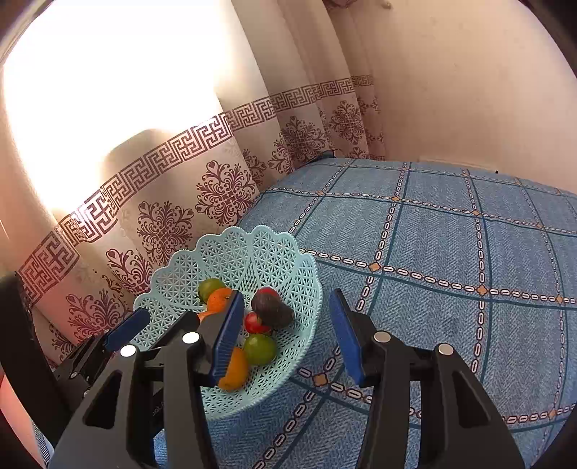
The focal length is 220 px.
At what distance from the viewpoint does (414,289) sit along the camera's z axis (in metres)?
0.192

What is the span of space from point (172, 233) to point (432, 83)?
106.4 centimetres

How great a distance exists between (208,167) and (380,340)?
36.4cm

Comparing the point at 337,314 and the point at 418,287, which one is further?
the point at 418,287

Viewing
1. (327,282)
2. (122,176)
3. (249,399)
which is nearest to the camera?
(249,399)

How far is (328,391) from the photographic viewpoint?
14.8cm

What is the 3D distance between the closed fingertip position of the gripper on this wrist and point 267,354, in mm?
76

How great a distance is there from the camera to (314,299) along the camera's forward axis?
16.9 cm

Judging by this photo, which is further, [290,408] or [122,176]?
[122,176]

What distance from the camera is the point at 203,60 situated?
0.287m

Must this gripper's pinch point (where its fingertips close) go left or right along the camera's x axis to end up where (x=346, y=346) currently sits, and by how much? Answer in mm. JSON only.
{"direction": "right", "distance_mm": 24}

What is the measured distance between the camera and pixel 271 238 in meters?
0.246

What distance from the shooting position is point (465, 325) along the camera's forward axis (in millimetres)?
143

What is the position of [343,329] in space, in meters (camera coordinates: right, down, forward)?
(0.025, 0.040, 0.090)

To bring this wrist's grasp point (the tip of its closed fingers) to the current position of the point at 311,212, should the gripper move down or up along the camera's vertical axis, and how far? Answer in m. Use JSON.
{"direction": "up", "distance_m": 0.076}

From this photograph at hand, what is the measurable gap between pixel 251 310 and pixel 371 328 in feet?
0.563

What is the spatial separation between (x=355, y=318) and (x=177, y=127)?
37.5 cm

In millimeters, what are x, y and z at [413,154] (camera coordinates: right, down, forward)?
(603, -399, 879)

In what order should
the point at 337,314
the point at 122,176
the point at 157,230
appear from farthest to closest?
the point at 157,230 > the point at 122,176 > the point at 337,314

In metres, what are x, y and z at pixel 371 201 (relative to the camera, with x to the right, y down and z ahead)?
(0.126, -0.055, 0.312)

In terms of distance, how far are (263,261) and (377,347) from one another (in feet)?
0.644

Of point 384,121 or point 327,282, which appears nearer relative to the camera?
point 327,282

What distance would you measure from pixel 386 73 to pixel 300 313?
40.29 inches

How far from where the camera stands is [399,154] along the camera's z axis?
924 mm

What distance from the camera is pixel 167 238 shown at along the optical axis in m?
0.378

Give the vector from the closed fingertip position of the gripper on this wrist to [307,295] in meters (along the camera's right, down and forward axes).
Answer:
(0.017, 0.014, 0.063)

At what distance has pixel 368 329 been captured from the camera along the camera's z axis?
0.083 metres
